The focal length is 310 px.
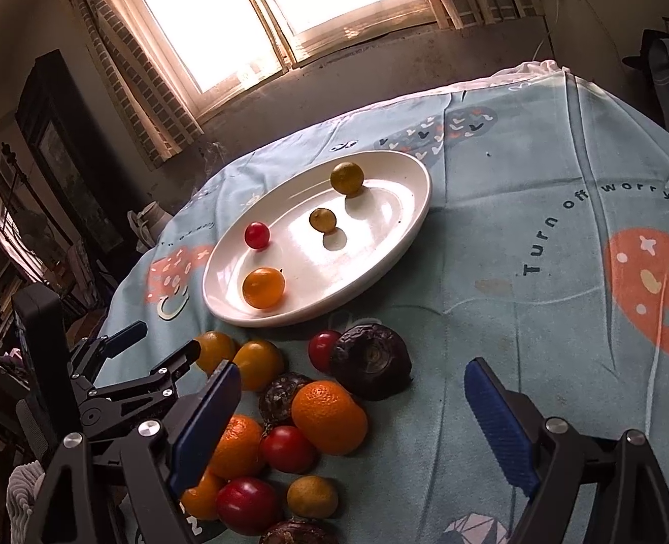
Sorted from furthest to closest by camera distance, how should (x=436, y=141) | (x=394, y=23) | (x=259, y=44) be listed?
(x=259, y=44) > (x=394, y=23) > (x=436, y=141)

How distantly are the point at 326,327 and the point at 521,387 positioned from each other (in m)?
0.146

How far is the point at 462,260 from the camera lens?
215 mm

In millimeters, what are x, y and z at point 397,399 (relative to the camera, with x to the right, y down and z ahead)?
(36, 75, 169)

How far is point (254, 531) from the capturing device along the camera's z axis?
0.125 metres

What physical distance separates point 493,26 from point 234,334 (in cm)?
112.7

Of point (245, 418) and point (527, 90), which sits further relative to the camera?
point (527, 90)

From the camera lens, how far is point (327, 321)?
24.0cm

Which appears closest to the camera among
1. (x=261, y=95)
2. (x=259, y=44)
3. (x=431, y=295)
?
(x=431, y=295)

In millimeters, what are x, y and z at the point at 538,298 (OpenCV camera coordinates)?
(125, 16, 162)

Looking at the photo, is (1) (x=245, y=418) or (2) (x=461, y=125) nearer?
(1) (x=245, y=418)

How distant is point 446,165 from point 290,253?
19.1 centimetres

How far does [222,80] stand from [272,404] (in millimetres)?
1289

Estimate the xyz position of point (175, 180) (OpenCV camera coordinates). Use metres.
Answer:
(-0.800, -0.460, 1.376)

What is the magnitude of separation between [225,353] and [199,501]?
0.387 ft

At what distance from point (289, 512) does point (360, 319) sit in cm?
14.4

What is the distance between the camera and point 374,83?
0.948 metres

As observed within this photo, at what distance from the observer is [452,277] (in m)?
0.210

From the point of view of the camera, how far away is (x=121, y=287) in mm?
496

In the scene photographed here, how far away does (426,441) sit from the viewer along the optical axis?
0.143 metres

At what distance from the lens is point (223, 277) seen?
332 millimetres

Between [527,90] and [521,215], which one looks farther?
[527,90]

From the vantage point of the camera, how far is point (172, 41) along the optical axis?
980 millimetres
